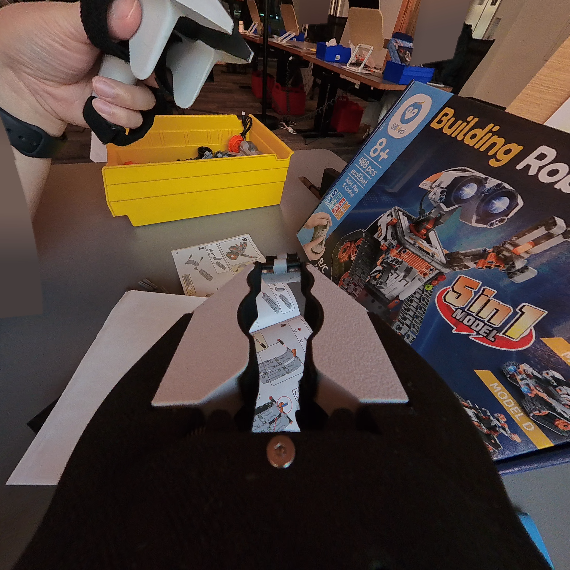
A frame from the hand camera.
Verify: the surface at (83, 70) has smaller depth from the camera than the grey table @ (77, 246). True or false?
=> True.
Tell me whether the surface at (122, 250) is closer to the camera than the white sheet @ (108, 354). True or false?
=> False.
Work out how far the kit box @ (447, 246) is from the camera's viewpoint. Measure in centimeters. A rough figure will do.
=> Roughly 20 cm.
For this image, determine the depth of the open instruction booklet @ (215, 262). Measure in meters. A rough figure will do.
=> Roughly 0.35 m.
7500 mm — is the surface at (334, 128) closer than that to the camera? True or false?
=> True.
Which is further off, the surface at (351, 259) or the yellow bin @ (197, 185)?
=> The yellow bin @ (197, 185).
